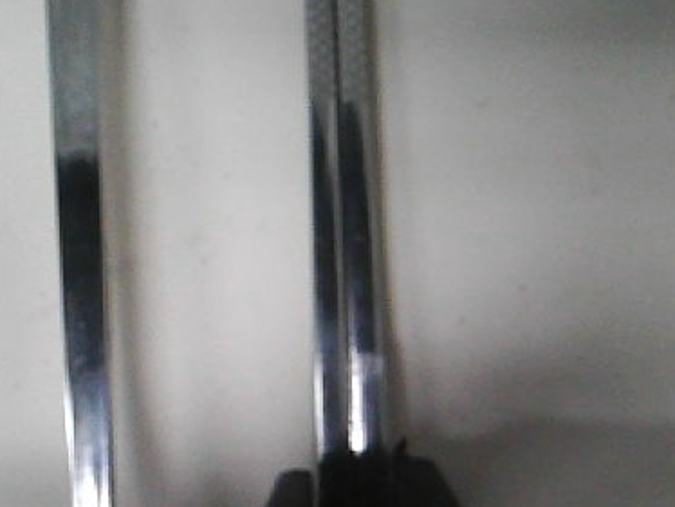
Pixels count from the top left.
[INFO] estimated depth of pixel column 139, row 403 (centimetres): 13.1
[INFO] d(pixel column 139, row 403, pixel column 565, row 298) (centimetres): 6.4
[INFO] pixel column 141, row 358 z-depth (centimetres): 13.1
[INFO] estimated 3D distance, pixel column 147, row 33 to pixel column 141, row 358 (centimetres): 4.7
